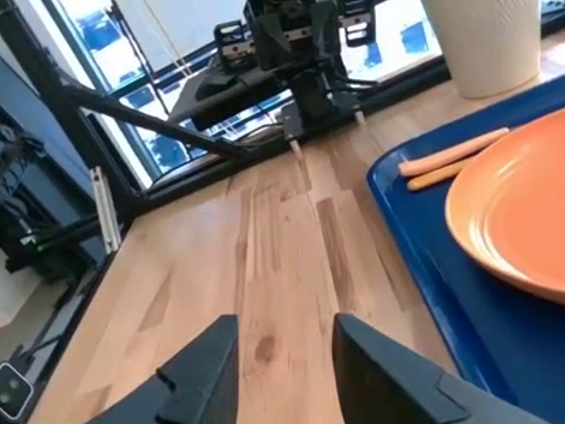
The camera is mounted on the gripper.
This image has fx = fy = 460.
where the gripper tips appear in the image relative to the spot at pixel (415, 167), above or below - Below.
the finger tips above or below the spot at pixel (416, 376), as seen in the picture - Above.
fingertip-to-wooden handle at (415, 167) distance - 16.5 in.
